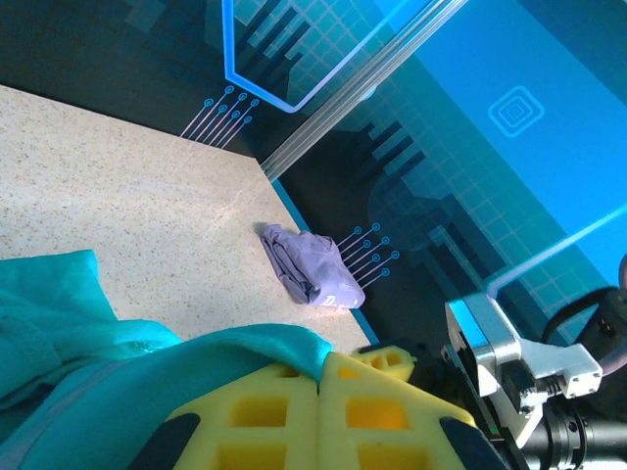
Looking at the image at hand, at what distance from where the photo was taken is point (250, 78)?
26.45 inches

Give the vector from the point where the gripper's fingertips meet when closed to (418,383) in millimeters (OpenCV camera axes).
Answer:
(66, 61, 150)

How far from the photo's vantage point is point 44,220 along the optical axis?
15.16 inches

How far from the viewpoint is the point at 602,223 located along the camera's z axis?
636mm

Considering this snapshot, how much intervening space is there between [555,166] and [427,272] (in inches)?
11.75

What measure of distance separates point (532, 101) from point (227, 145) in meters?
0.591

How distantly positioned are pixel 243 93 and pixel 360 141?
0.931 feet

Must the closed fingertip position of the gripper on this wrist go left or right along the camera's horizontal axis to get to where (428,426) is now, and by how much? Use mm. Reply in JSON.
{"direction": "right", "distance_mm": 17}

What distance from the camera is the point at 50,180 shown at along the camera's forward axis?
420 mm

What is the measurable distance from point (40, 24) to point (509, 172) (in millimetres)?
739

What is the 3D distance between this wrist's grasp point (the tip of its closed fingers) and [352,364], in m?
0.015

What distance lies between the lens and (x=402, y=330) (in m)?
0.797

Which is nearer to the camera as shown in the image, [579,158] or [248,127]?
[579,158]

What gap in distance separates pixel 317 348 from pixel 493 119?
76.1 cm

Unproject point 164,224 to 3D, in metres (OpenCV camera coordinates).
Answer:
(-0.203, -0.013, 0.518)

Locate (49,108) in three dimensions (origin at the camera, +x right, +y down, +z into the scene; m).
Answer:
(-0.340, -0.162, 0.485)

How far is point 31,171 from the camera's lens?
0.410 metres

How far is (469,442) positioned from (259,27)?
0.652 m

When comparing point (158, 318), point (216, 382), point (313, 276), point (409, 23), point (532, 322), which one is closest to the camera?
point (216, 382)

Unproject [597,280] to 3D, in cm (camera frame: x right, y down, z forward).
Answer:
(48.1, 7.8, 64.0)

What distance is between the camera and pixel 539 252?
0.680 meters

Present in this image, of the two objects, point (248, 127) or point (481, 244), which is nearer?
point (481, 244)

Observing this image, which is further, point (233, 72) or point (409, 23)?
point (409, 23)

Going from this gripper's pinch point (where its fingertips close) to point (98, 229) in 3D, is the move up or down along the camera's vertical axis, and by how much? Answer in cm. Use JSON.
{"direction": "up", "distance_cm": 4.0}

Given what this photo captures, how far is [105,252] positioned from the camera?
418mm

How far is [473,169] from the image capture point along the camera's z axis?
736mm

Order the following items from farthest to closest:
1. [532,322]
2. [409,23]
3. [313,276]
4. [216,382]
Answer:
[409,23] → [532,322] → [313,276] → [216,382]
